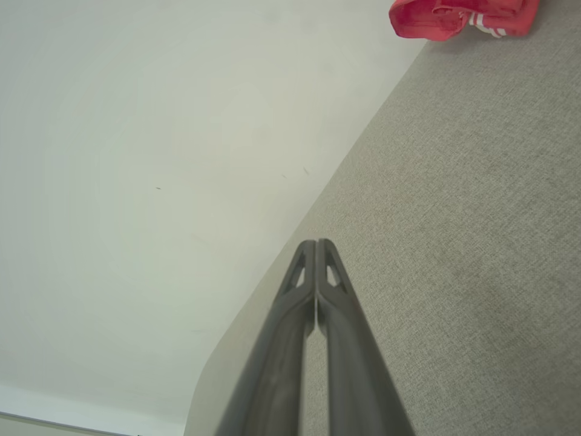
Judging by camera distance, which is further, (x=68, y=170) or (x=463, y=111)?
(x=68, y=170)

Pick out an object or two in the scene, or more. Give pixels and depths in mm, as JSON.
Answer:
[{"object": "garment", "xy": [463, 17], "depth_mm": 244}]

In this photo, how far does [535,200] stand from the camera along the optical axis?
14.7cm

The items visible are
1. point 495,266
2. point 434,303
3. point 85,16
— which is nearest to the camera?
point 495,266

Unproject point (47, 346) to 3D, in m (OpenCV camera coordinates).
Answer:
(-0.683, 0.361, 0.866)

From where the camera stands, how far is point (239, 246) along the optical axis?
0.71m

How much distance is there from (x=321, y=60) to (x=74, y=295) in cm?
79.7

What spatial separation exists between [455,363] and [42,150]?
76.3cm

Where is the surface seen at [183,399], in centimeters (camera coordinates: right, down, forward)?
(-36.2, 61.5, 99.5)

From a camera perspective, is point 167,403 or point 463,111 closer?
point 463,111

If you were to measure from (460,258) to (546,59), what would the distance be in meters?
0.15

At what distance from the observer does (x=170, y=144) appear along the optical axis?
606 millimetres

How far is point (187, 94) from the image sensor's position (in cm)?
56.5

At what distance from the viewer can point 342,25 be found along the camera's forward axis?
19.96 inches

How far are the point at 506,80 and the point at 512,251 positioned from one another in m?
0.14

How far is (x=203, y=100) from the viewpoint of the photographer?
1.865ft

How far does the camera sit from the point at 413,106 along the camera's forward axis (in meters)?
0.34

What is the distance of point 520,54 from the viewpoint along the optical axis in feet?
0.68
